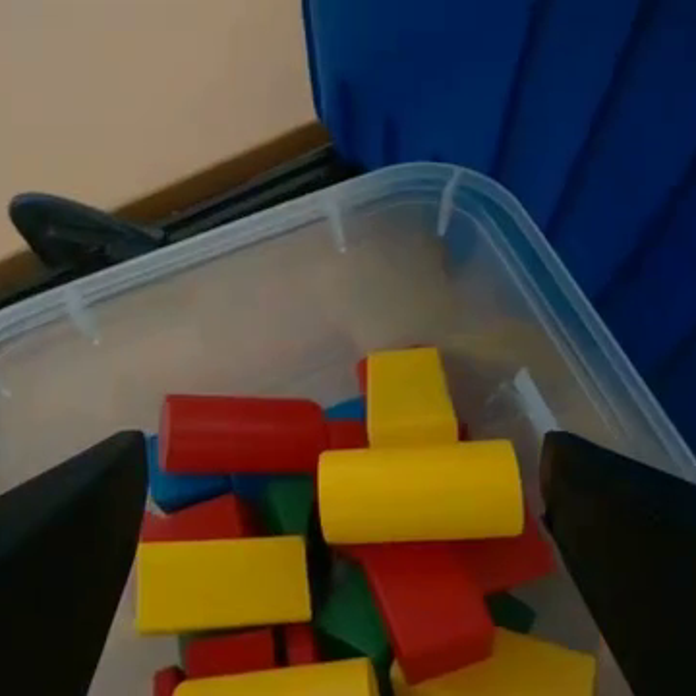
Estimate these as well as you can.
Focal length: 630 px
Input: In this frame rotated by 180 degrees, is the red plastic block at (232,654) to the left or right of the yellow wedge-shaped block at (412,418)? Format: JSON
Output: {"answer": "right"}
Input: For someone standing across from the camera and looking straight back at it, is the yellow wedge-shaped block at (412,418) to the left or right of the red plastic block at (232,654)? Format: JSON
Output: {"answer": "left"}
Input: Suppose the gripper picks items starting from the bottom of the frame and working up. Which of the yellow wedge-shaped block at (412,418) or the red plastic block at (232,654) does it pick second? Format: JSON
Output: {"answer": "the yellow wedge-shaped block"}
